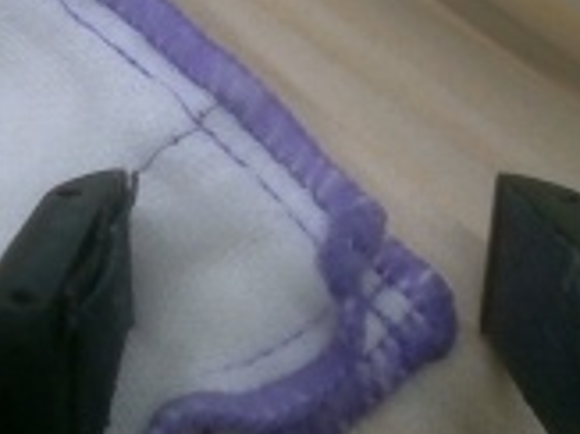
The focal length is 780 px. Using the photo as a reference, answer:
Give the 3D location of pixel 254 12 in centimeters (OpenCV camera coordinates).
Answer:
(-0.6, -3.5, 13.0)

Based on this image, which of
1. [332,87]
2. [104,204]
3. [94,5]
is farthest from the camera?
[332,87]

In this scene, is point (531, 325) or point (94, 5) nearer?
point (531, 325)

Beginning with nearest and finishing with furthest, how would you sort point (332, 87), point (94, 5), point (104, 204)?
point (104, 204) < point (94, 5) < point (332, 87)

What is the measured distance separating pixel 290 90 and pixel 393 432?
5.5cm

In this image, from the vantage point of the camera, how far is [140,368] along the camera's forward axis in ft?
0.297

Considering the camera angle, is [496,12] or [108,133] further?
[496,12]

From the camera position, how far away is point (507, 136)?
0.402ft

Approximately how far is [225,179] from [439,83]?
4.7cm

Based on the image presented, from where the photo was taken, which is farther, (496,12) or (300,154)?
(496,12)

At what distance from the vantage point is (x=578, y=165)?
0.121 m

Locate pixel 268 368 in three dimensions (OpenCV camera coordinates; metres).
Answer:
(-0.003, 0.018, 0.091)

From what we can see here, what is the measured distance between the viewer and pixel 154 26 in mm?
104

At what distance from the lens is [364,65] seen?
127 mm

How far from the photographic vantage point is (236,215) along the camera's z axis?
0.094m

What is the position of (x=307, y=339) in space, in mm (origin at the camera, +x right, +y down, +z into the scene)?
(2, 14, 92)

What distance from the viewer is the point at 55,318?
0.067m

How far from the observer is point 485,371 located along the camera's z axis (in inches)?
4.38

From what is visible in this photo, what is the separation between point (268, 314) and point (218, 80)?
0.103 feet

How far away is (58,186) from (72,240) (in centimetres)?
1.4

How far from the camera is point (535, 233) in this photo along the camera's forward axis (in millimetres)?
84

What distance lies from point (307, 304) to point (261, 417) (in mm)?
14

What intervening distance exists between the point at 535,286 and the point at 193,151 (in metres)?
0.043
